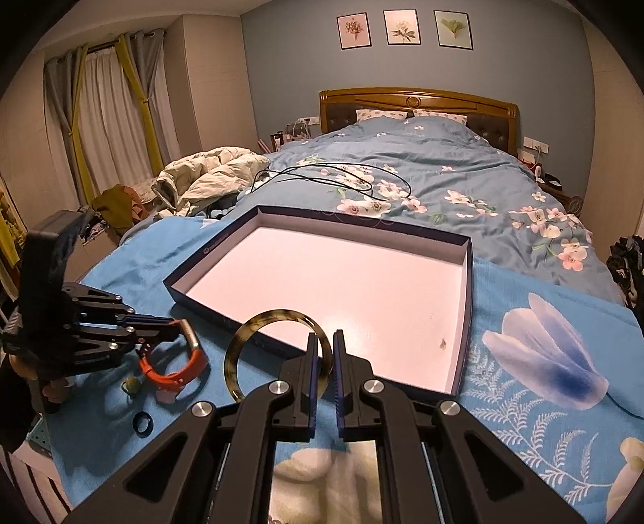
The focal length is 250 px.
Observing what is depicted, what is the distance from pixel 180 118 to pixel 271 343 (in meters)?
2.836

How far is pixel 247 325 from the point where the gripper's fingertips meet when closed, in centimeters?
4.7

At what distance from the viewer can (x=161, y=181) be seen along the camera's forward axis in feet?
2.118

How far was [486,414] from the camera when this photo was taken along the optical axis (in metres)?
0.129

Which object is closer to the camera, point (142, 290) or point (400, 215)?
point (142, 290)

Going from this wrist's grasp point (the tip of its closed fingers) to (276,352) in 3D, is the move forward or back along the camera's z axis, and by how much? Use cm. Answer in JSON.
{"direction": "forward", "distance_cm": 5.6}

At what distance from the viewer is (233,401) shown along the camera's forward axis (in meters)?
0.163

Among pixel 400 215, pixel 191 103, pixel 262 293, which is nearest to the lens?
pixel 262 293

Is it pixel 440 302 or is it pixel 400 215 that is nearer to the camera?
pixel 440 302

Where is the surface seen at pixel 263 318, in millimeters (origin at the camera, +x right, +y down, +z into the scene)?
(-35, 22, 138)

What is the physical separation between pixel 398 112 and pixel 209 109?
183.8 centimetres

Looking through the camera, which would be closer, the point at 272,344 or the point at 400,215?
the point at 272,344

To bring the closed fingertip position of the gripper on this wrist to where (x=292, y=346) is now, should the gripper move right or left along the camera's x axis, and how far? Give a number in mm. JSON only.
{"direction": "left", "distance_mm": 22}

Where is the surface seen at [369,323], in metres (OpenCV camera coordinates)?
(0.040, 0.038, 0.209)

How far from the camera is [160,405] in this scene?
15.6 cm

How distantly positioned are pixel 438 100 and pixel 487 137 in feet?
1.636

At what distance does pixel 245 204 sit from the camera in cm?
60.0

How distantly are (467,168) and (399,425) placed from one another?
1.176 meters

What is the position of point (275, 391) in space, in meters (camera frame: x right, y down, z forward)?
(-0.016, 0.038, 0.077)

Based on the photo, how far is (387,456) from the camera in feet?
0.168

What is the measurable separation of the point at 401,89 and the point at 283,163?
1.441m

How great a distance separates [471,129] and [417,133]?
658mm

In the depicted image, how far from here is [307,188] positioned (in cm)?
59.6

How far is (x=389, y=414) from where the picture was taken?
6.6 centimetres

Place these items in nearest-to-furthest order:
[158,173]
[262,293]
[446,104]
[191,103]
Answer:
[262,293] → [446,104] → [191,103] → [158,173]

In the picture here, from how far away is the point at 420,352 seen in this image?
0.180m

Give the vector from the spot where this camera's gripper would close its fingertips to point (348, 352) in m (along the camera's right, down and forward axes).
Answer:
(0.019, 0.021, 0.061)
